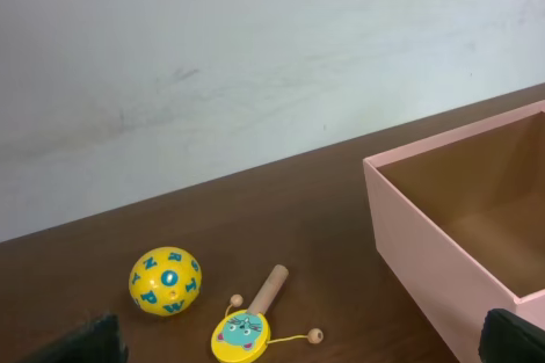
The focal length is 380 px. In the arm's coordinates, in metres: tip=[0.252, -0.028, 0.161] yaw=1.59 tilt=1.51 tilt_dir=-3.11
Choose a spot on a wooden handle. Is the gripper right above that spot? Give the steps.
Wooden handle: at (273, 284)
Going straight down, the gripper lands: below the picture
Offset right in the picture: about -0.066 m
Offset up in the picture: about 0.199 m
Picture right, in the arm's axes = (cos(yaw), sin(yaw)) = (cos(1.59), sin(1.59)) = (-0.019, 1.000)
Picture up, in the arm's axes = (-sin(yaw), cos(yaw)) = (-1.000, -0.019)
Move = offset right * picture right + offset up * picture up = -0.066 * (-0.019, 1.000) + 0.199 * (-1.000, -0.019) = (-0.198, -0.070) m
New position = tip + move = (0.252, -0.028) + (-0.198, -0.070) = (0.054, -0.098) m
Length of the move = sqrt((-0.198)^2 + (-0.070)^2) = 0.210 m
Lined up (within 0.02 m)? 0.210 >= 0.02, so no
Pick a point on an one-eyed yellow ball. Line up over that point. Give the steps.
One-eyed yellow ball: at (167, 271)
Going straight down, the gripper lands: below the picture
Offset right in the picture: about -0.150 m
Offset up in the picture: about 0.190 m
Picture right, in the arm's axes = (cos(yaw), sin(yaw)) = (cos(1.59), sin(1.59)) = (-0.019, 1.000)
Picture up, in the arm's axes = (-sin(yaw), cos(yaw)) = (-1.000, -0.019)
Move = offset right * picture right + offset up * picture up = -0.150 * (-0.019, 1.000) + 0.190 * (-1.000, -0.019) = (-0.187, -0.154) m
New position = tip + move = (0.252, -0.028) + (-0.187, -0.154) = (0.065, -0.182) m
Length of the move = sqrt((-0.187)^2 + (-0.154)^2) = 0.242 m
Lined up before moving (within 0.02 m)? 0.242 >= 0.02, so no
